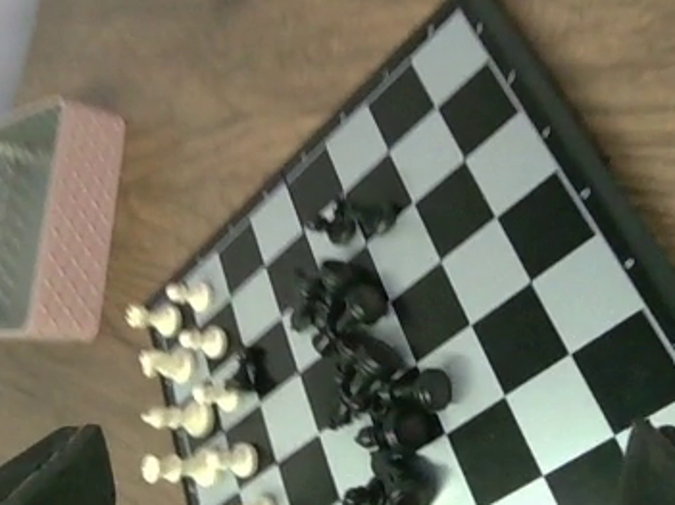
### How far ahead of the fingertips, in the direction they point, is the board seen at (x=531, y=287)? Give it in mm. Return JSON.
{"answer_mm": 176}

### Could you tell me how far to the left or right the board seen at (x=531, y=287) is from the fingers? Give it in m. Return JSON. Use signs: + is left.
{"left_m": -0.064}

